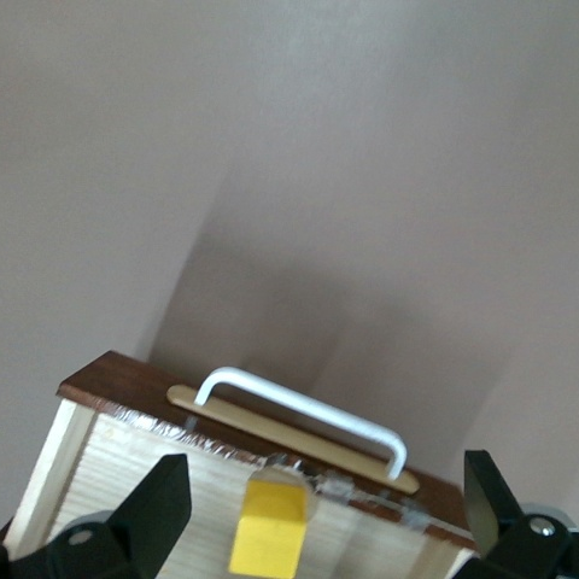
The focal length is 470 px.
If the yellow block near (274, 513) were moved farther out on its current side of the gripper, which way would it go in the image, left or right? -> left
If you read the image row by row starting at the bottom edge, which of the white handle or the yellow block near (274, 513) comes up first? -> the yellow block
